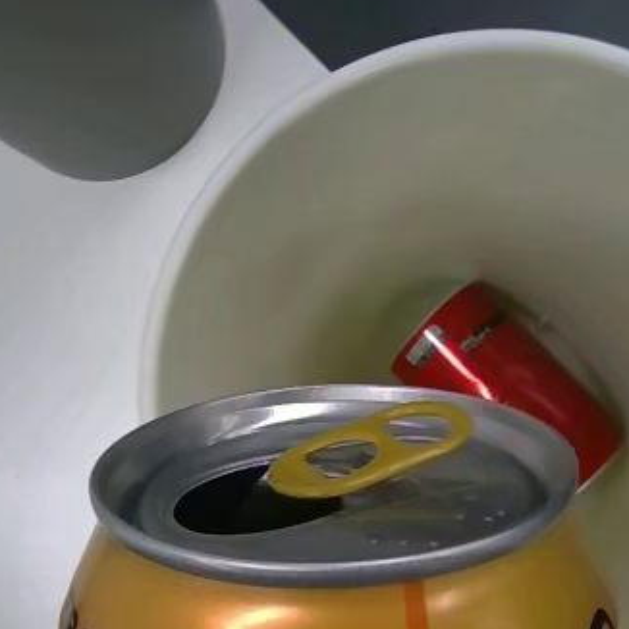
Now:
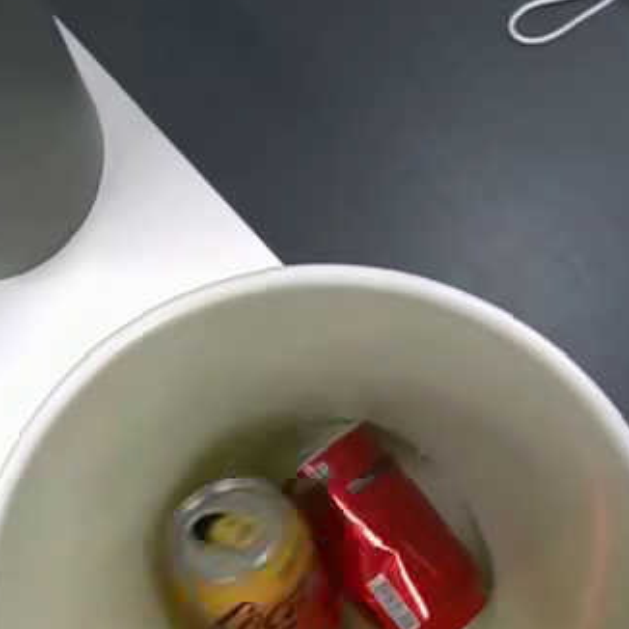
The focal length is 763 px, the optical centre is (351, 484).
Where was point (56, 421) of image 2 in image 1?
[216, 207]
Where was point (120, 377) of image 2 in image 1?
[274, 167]
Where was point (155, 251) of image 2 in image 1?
hidden
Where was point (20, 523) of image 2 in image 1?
[182, 315]
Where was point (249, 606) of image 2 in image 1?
hidden
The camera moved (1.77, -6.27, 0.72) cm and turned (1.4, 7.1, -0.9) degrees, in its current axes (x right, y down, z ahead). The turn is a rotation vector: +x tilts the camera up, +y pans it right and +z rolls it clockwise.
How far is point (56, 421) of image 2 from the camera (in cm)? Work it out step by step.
In image 1: (216, 207)
Lens distortion: small
With the camera's turn undone = (216, 207) rotated by (-1.4, -7.1, 0.9) degrees = (122, 217)
Parallax in y = 217 - 421 = -204 px
Pixels from centre = 217 - 484 = -267 px
Depth = (focal length * move down - pixels from centre * move ahead) / parallax = (763 * (-6.27) - (-267) * 0.72) / (-204) = (-4784.01 - (-192.24)) / (-204) = -4591.77 / (-204) = 22.5 cm
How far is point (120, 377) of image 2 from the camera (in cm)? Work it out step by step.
In image 1: (274, 167)
Lens distortion: small
With the camera's turn undone = (274, 167) rotated by (-1.4, -7.1, 0.9) degrees = (183, 181)
Parallax in y = 181 - 377 = -196 px
Pixels from centre = 181 - 484 = -303 px
Depth = (focal length * move down - pixels from centre * move ahead) / parallax = (763 * (-6.27) - (-303) * 0.72) / (-196) = (-4784.01 - (-218.16)) / (-196) = -4565.85 / (-196) = 23.3 cm
